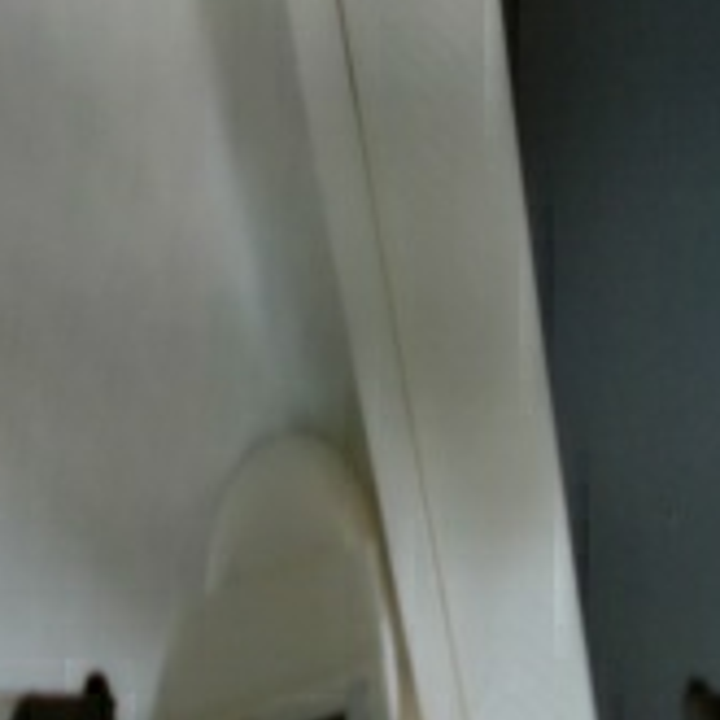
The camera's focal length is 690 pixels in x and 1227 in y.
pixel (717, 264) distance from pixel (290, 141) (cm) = 8.2
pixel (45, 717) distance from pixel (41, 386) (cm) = 5.7
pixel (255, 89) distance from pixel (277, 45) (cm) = 0.6
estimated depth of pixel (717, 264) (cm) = 13.2
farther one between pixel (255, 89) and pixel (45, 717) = pixel (255, 89)
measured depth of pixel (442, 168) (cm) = 9.7
